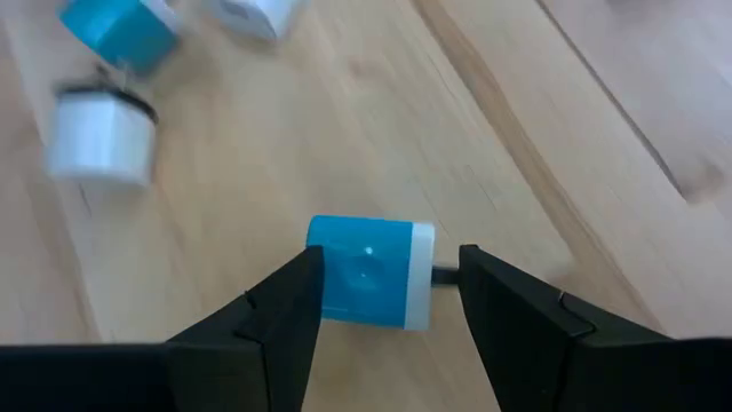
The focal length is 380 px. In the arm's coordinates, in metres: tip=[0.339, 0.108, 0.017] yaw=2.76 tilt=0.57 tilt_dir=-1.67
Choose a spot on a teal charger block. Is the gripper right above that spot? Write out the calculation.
Teal charger block: pixel (368, 272)
Where the gripper would land: (400, 267)
Offset right in the image ≈ -0.009 m
Offset up in the image ≈ -0.001 m
Image right, in the arm's axes = (cos(yaw), sin(yaw)) = (cos(2.76), sin(2.76)) = (-0.928, 0.372)
Image up, in the arm's axes = (-sin(yaw), cos(yaw)) = (-0.372, -0.928)
Move = offset right · image right + offset up · image up = -0.009 · (-0.928, 0.372) + (-0.001) · (-0.372, -0.928) = (0.009, -0.002) m
New position = tip + move = (0.339, 0.108) + (0.009, -0.002) = (0.348, 0.106) m
Distance to move = √(0.009² + (-0.002)²) = 0.009 m
Lined up (within 0.02 m)? 0.009 < 0.02, so yes
